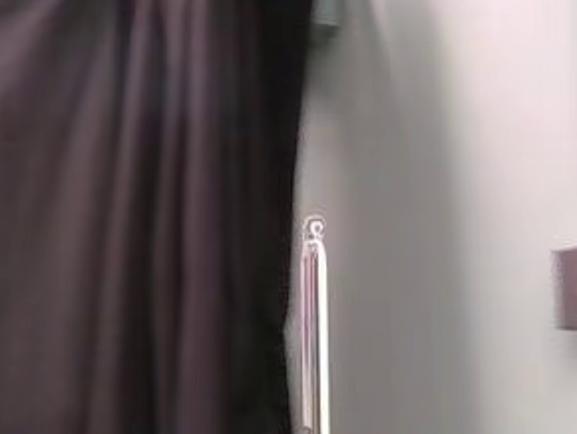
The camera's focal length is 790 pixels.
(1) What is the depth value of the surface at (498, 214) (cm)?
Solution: 99.7 centimeters.
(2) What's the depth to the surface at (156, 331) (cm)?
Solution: The camera is 105.5 centimeters from the surface at (156, 331).
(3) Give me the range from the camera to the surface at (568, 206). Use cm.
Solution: 88.9 centimeters or so.
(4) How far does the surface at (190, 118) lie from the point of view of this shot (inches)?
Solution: 43.1 inches.
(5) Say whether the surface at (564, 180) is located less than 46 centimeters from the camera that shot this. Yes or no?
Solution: no
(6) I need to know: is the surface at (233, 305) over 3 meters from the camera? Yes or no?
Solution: no
